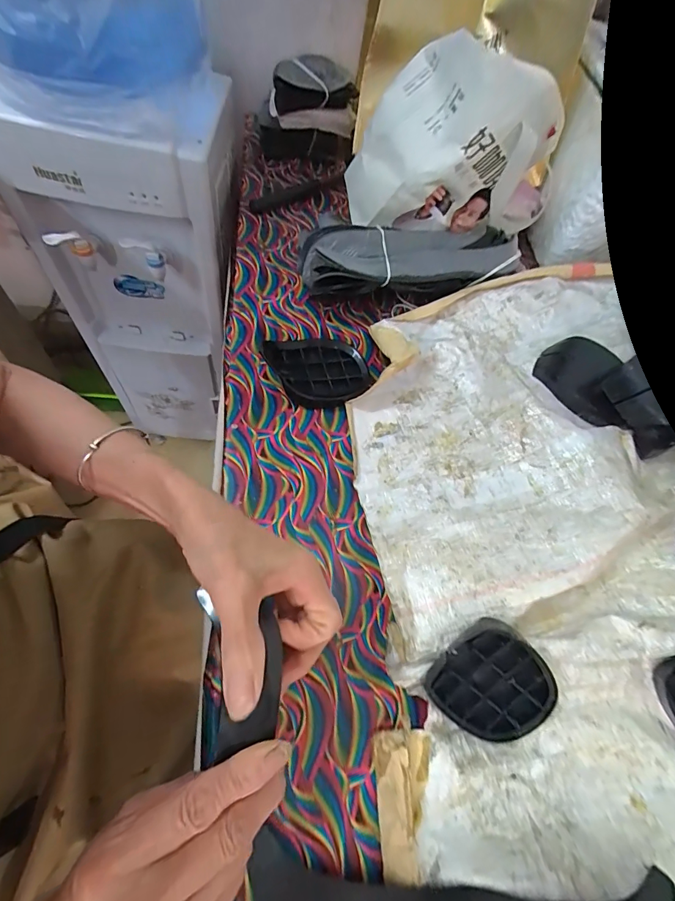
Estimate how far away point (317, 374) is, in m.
0.44
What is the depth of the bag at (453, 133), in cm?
49.8
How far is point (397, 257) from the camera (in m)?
0.48
